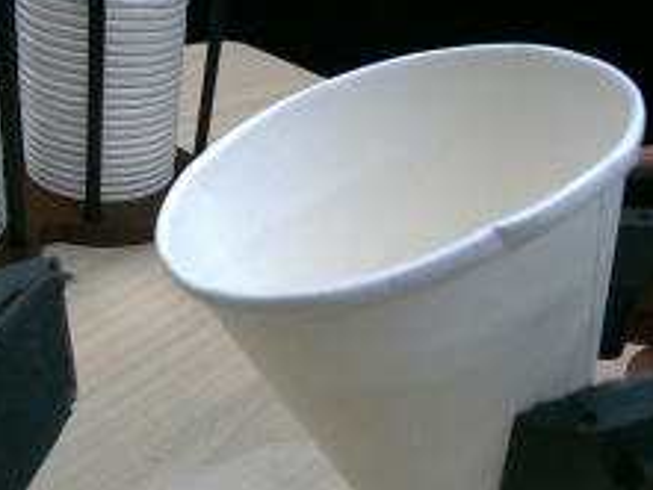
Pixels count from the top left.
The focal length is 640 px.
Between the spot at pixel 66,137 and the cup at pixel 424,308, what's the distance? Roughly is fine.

roughly 25 cm

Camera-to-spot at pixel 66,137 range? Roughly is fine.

roughly 29 cm

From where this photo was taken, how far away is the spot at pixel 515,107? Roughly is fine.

roughly 13 cm

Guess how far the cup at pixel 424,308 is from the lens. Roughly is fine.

roughly 9 cm

